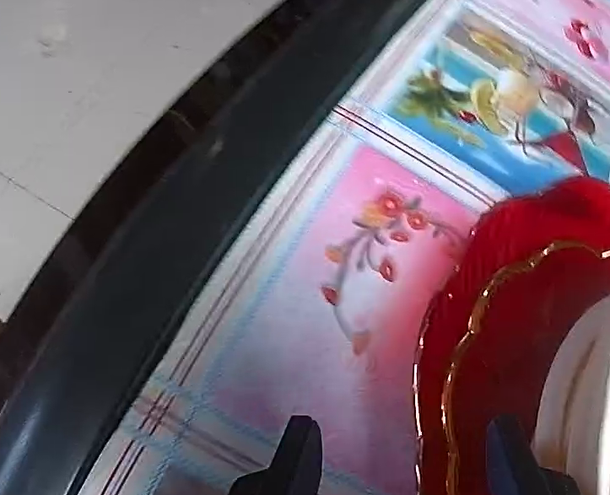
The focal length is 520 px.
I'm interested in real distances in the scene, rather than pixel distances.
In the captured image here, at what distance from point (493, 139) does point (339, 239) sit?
10.4 centimetres

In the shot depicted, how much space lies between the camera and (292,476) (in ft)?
0.299

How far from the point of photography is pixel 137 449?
0.146m

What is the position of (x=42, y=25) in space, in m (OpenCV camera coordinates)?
(-0.719, -0.589, 1.165)

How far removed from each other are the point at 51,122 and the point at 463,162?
1074 mm

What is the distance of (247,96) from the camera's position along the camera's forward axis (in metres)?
0.220

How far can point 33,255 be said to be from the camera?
0.916m

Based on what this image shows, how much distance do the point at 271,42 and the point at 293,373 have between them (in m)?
0.161

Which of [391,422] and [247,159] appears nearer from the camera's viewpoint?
[391,422]

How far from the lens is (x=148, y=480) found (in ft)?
0.465

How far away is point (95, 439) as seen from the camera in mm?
145

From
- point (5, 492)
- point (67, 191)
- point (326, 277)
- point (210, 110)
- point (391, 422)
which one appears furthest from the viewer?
point (67, 191)

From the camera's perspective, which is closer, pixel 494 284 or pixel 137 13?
pixel 494 284

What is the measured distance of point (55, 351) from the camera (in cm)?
15.6

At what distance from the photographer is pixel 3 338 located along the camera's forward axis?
0.532 ft

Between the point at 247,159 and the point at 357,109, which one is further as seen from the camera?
the point at 357,109

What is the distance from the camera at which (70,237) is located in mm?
185

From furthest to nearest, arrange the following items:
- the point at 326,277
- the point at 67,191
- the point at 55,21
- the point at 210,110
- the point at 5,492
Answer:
the point at 55,21, the point at 67,191, the point at 210,110, the point at 326,277, the point at 5,492

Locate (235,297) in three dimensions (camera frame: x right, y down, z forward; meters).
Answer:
(-0.024, 0.017, 0.178)

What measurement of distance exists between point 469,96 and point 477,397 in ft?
0.584

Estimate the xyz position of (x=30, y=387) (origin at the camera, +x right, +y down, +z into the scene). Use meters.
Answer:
(-0.092, 0.042, 0.149)

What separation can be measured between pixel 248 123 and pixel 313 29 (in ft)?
0.244

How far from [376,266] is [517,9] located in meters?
0.235
